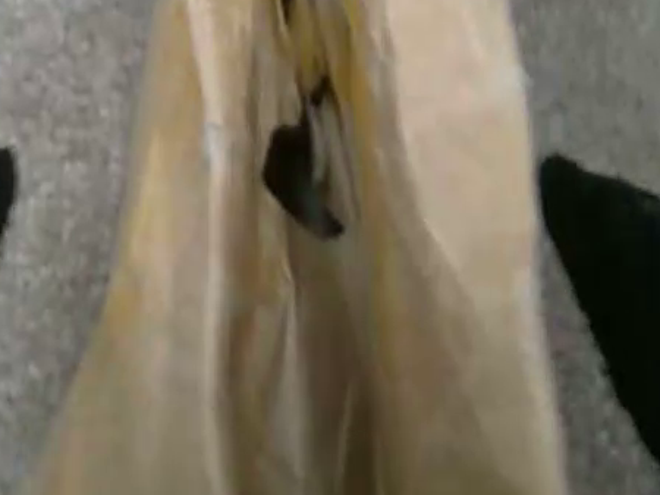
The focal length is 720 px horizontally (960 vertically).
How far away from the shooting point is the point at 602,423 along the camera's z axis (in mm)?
161

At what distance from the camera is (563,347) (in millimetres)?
164

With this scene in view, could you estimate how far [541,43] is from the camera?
0.188 meters

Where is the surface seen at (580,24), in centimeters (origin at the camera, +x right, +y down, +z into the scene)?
(6.3, -4.3, 19.1)

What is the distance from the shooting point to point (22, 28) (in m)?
0.179

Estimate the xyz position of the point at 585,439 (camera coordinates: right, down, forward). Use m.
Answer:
(0.052, 0.030, 0.160)

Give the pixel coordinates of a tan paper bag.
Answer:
[313,271]

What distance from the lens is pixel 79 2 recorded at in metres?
0.183

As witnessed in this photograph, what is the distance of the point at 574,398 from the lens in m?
0.162

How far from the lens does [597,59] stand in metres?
0.188

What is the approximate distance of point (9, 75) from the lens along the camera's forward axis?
17.5 centimetres
